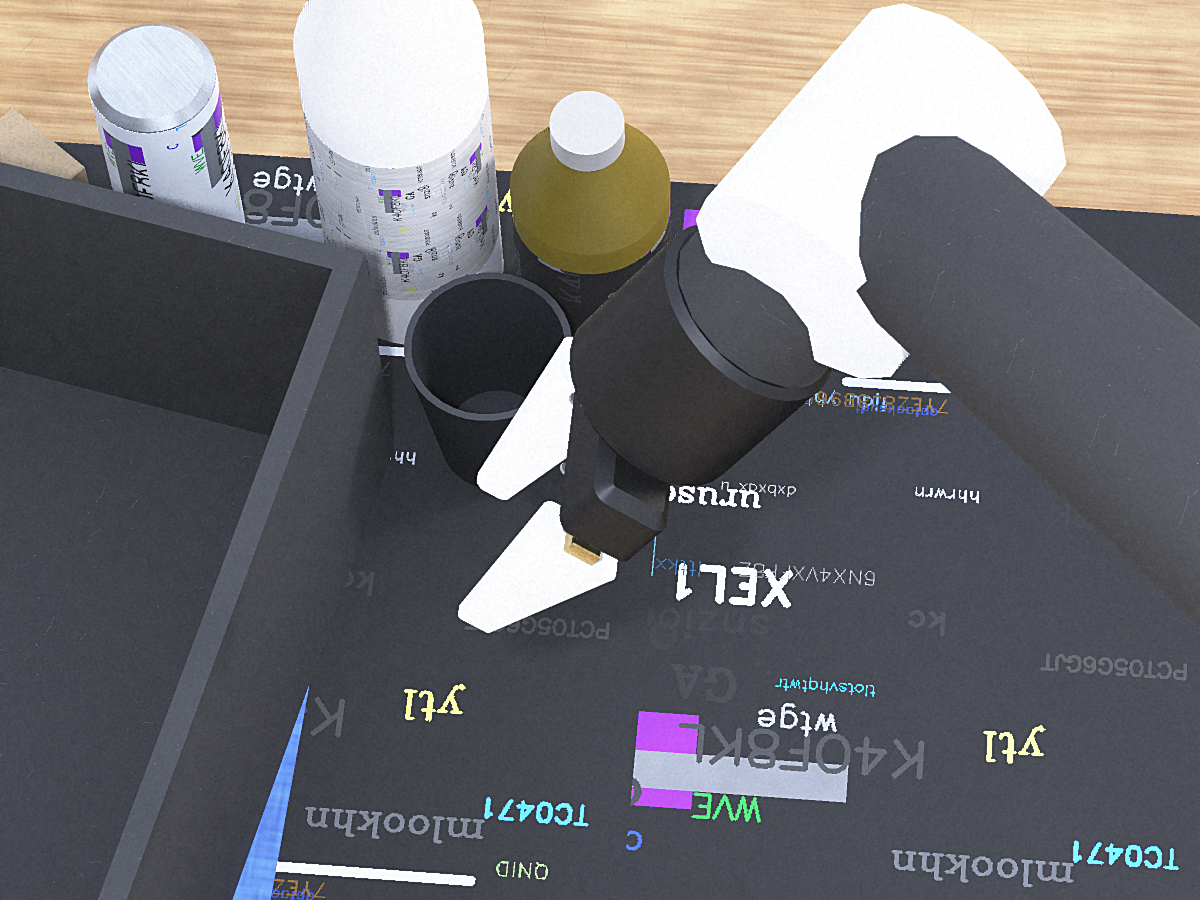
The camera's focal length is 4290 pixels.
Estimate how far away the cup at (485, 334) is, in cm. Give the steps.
Real size ≈ 7.1 cm
Opposite edges: (430, 424), (521, 278)
Size in pixels = sqrt((521 - 430)^2 + (424 - 278)^2) = 172 px
Distance = focal length * real size / size in pixels = 4290 * 7.1 / 172 = 177.1 cm
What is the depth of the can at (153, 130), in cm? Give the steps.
Real size ≈ 5.2 cm
Opposite edges: (101, 141), (224, 117)
Size in pixels = sqrt((224 - 101)^2 + (141 - 117)^2) = 125 px
Distance = focal length * real size / size in pixels = 4290 * 5.2 / 125 = 178.5 cm
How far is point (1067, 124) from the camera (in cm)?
269.5
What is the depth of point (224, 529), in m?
1.817
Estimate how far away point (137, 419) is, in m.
1.841
